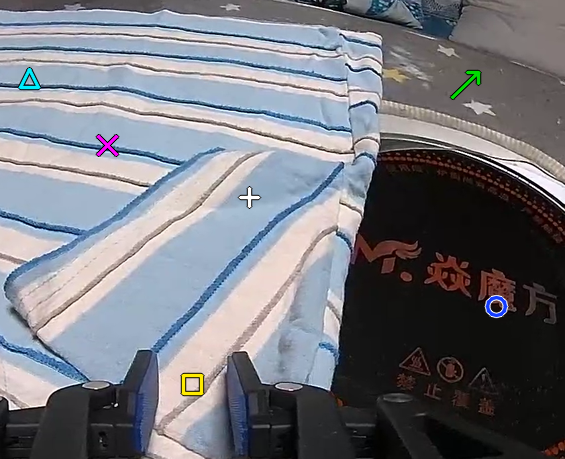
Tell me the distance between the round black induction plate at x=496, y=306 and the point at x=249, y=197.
0.128 m
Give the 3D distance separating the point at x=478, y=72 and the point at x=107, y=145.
0.336 m
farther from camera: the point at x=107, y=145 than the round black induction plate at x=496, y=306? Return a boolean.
true
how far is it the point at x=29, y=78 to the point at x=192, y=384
0.273 m
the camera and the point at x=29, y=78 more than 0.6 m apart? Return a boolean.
false
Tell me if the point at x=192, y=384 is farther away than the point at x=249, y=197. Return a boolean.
false
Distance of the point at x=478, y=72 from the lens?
0.422 m
